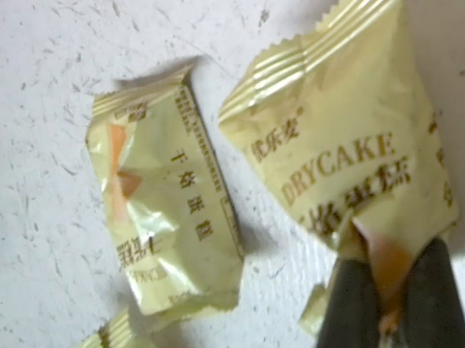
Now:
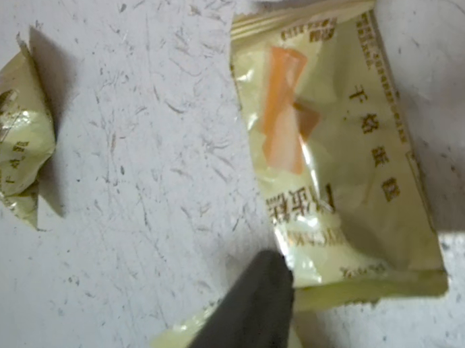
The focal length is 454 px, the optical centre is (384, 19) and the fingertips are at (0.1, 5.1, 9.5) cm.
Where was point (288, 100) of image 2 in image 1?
[116, 169]
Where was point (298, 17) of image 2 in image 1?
[130, 98]
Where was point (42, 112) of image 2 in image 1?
out of view
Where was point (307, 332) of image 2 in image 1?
out of view
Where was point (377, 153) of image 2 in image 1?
[193, 202]
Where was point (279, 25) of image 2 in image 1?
[118, 106]
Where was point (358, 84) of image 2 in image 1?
[179, 148]
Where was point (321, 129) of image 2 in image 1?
[143, 190]
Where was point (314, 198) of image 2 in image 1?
[144, 245]
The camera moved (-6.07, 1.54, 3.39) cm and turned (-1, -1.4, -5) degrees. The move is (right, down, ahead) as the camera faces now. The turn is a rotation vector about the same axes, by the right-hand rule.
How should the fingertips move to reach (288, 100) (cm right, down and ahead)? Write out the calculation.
Same point in image 1: (116, 169)
Lens distortion: small
Corrected for the turn = (116, 169) rotated by (1, 1.4, 5) degrees = (121, 135)
Disparity in x = 121 - 288 = -167 px
Pixels from centre = 121 - 384 = -263 px
Depth = (focal length * move right - pixels from centre * move ahead) / disparity = (454 * (-6.07) - (-263) * 3.39) / (-167) = (-2755.78 - (-891.57)) / (-167) = -1864.21 / (-167) = 11.2 cm
Right of the camera = (x - centre x) * depth / focal length = (288 - 384) * 11.2 / 454 = -2.4 cm
Down from the camera = (y - centre y) * depth / focal length = (100 - 19) * 11.2 / 454 = 2.0 cm
Offset = (right, down, depth) - fingertips = (-2.4, 2.0, 11.2) - (0.1, 5.1, 9.5) = (-2.5, -3.1, 1.7) cm
Between the fingers? no
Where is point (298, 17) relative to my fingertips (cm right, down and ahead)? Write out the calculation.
Same point in image 1: (130, 98)
Lens distortion: small
Corrected for the turn = (130, 98) rotated by (1, 1.4, 5) degrees = (140, 67)
Disparity in x = 140 - 298 = -158 px
Pixels from centre = 140 - 384 = -244 px
Depth = (focal length * move right - pixels from centre * move ahead) / disparity = (454 * (-6.07) - (-244) * 3.39) / (-158) = (-2755.78 - (-827.16)) / (-158) = -1928.62 / (-158) = 12.2 cm
Right of the camera = (x - centre x) * depth / focal length = (298 - 384) * 12.2 / 454 = -2.3 cm
Down from the camera = (y - centre y) * depth / focal length = (17 - 19) * 12.2 / 454 = -0.1 cm
Offset = (right, down, depth) - fingertips = (-2.3, -0.1, 12.2) - (0.1, 5.1, 9.5) = (-2.4, -5.2, 2.7) cm
Between the fingers? no
